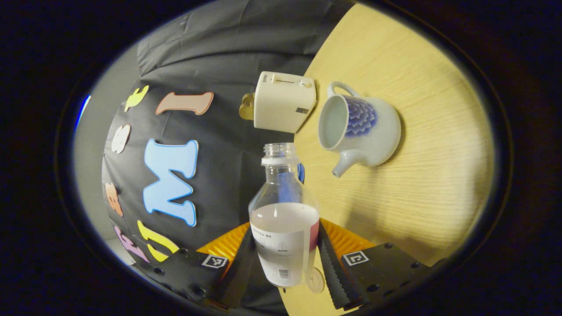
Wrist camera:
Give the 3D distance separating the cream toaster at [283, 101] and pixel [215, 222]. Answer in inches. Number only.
21.1
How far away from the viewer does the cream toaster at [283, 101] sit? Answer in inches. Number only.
12.7
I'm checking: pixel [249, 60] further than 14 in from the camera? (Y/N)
Y.
